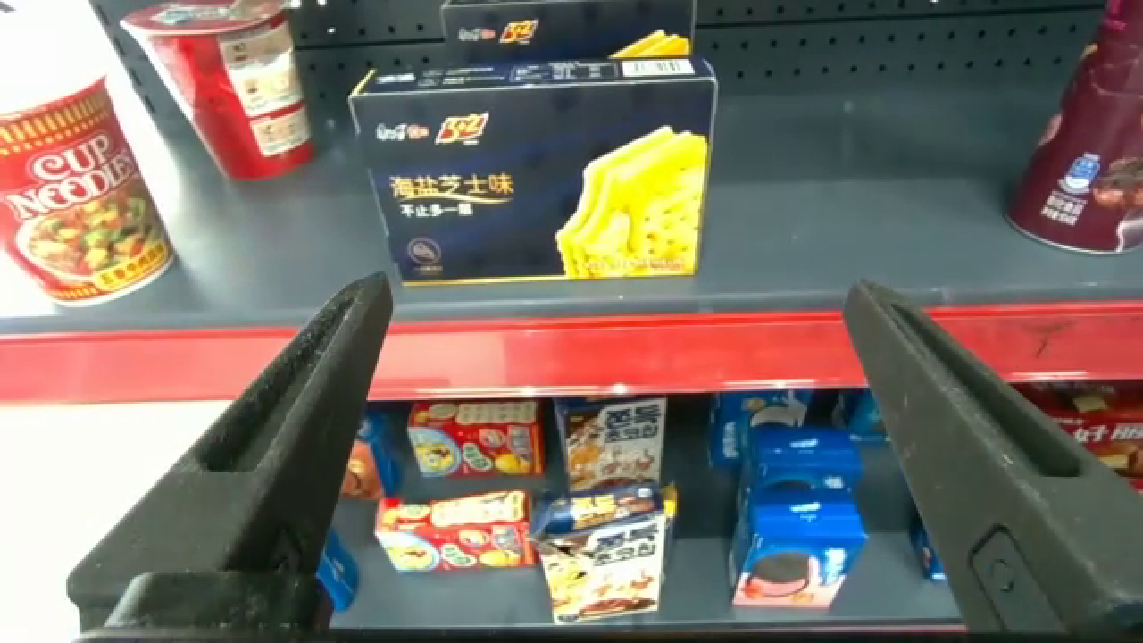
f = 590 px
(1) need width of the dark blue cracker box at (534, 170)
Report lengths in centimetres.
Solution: 10 centimetres
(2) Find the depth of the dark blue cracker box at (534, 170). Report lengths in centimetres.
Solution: 27 centimetres
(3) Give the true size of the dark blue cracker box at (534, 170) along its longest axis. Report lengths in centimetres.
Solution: 16 centimetres
